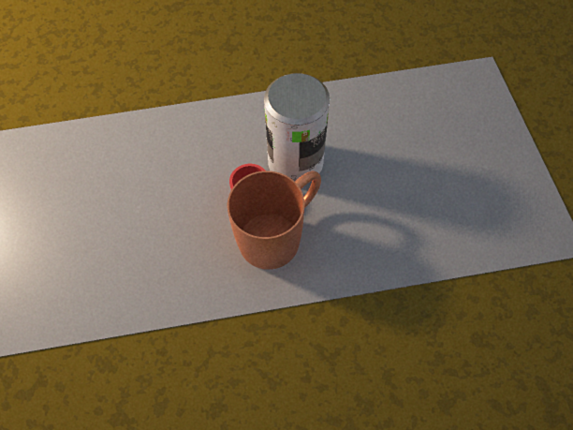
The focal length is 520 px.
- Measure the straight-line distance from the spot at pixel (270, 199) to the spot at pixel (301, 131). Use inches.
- ~3.4 inches
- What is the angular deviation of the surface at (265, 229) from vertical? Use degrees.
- ~90 deg
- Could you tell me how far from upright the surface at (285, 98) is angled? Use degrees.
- ~90 deg
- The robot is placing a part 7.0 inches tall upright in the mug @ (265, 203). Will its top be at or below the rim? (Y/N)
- N
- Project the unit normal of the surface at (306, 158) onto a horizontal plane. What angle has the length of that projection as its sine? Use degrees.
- ~90 deg
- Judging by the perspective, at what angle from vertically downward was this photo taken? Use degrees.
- ~28 deg
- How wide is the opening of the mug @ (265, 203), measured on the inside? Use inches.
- ~2.8 inches
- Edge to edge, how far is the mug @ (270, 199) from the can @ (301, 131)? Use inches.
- ~0.8 inches
